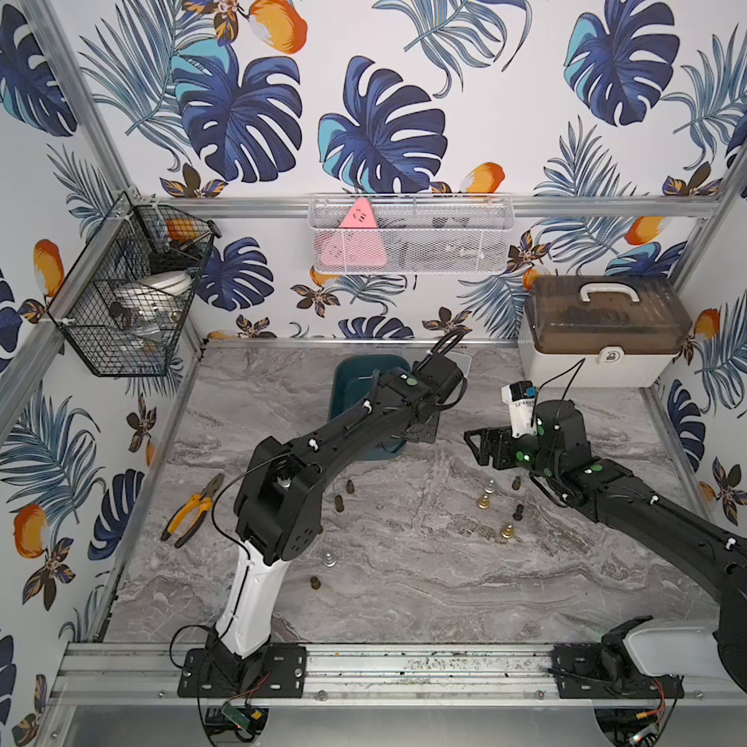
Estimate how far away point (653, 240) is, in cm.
103.8
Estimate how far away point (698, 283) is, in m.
1.066
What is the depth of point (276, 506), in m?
0.548
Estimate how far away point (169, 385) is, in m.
1.153
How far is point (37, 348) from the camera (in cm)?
67.8
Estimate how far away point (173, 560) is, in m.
0.882
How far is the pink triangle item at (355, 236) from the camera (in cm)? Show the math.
Edge pixels: (355, 202), (355, 269)
Real span ~ 12.6 cm
Span in the image = 269 - 202 = 67 px
Focal length ~ 460 px
Depth = focal length * real span / span in the image = 460 * 12.6 / 67 = 86.5 cm
